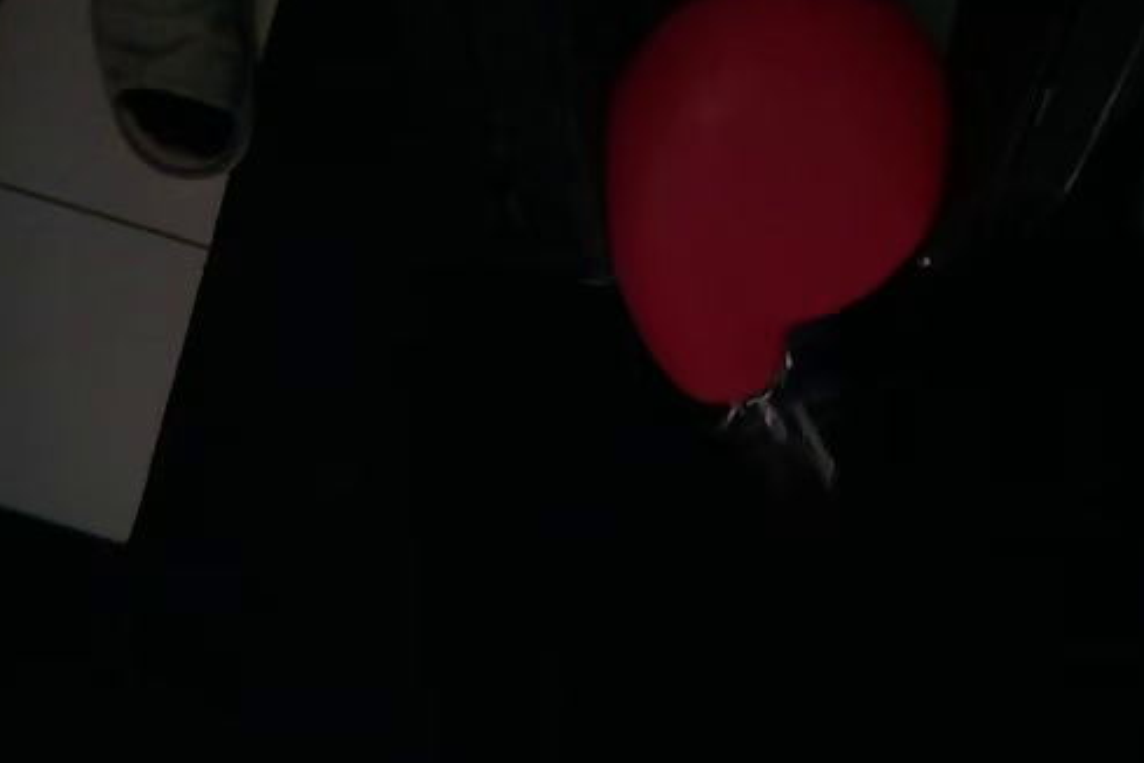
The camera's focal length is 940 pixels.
### Could you tell me the width of the round red key tag in cm?
It's about 3.5 centimetres across.

### How far into the scene is the round red key tag, counting from the camera in cm?
The camera is 7.6 centimetres from the round red key tag.

